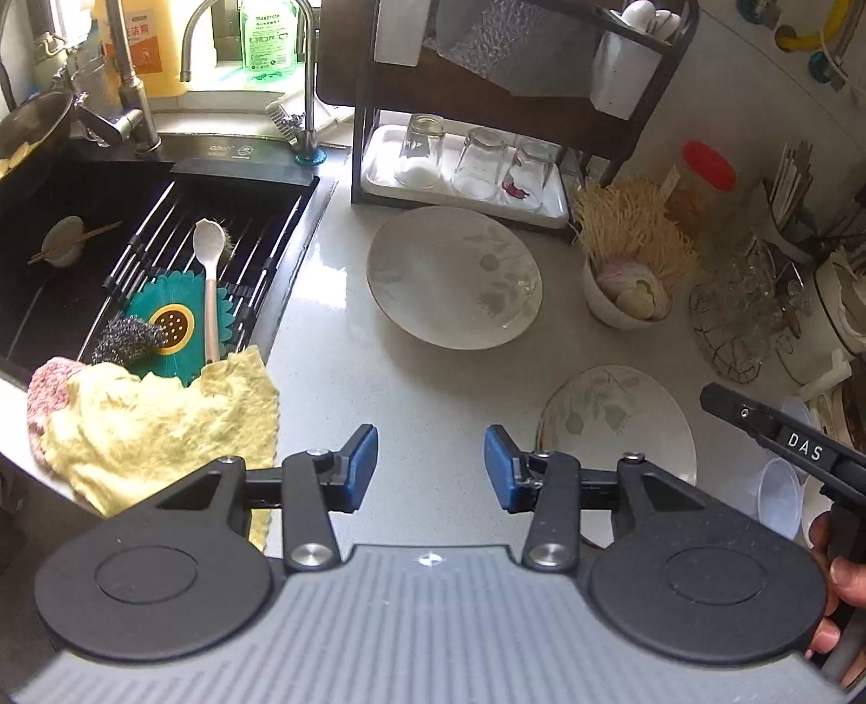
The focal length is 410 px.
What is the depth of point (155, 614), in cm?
3.7
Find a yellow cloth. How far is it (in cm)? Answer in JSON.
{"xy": [157, 428], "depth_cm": 29.7}
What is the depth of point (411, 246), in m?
0.441
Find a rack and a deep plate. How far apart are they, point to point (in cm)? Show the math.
Rack: pixel (487, 109), depth ~ 42.8 cm
Deep plate: pixel (455, 276), depth ~ 44.4 cm
Gap across the image ~ 21.1 cm
Depth gap = 44.4 - 42.8 = 1.6 cm
Total distance = sqrt(gap across the image**2 + depth gap**2) = sqrt(21.1**2 + 1.6**2) = 21.2 cm
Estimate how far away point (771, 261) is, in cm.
40.9
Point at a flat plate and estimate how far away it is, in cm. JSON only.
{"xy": [617, 417], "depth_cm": 38.8}
